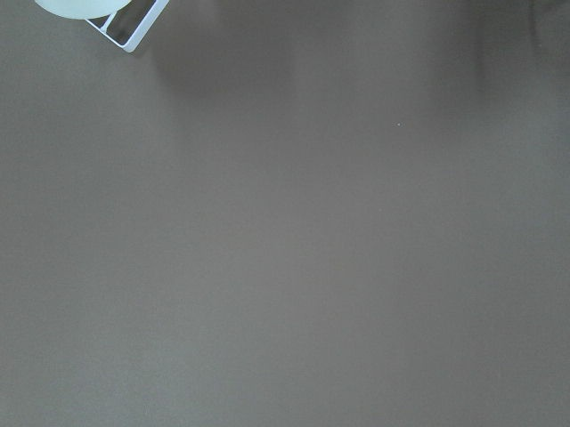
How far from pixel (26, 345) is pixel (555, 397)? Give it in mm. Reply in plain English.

Straight-line distance, pixel (555, 397) to pixel (26, 345): 478 mm.

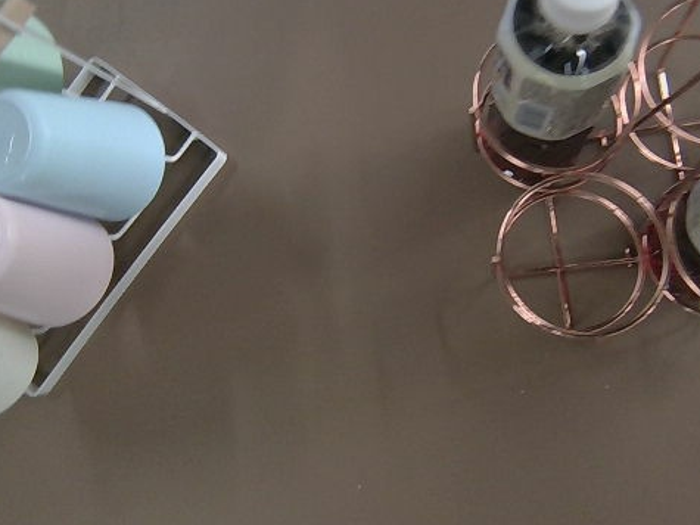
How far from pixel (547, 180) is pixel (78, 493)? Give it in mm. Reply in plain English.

Straight-line distance, pixel (78, 493) to pixel (547, 180): 425 mm.

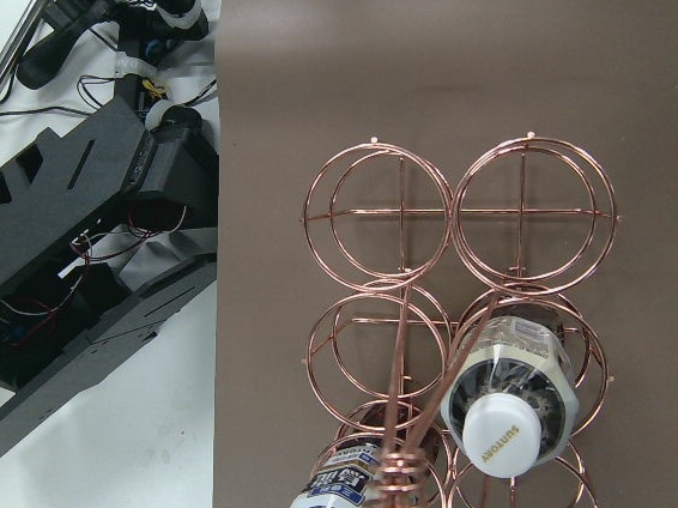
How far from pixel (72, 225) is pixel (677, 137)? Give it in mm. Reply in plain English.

Straight-line distance, pixel (677, 137) to pixel (72, 225): 454 mm.

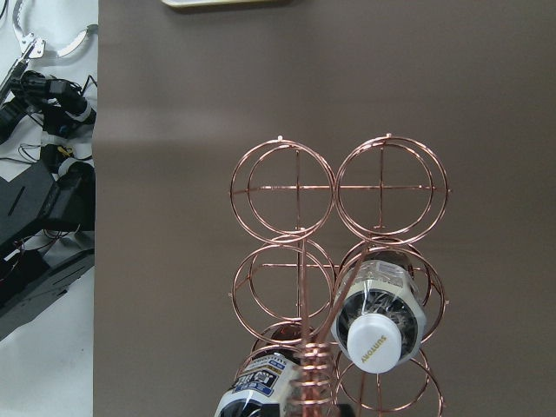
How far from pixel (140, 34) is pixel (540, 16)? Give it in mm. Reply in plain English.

Straight-line distance, pixel (540, 16) to pixel (140, 34): 553 mm.

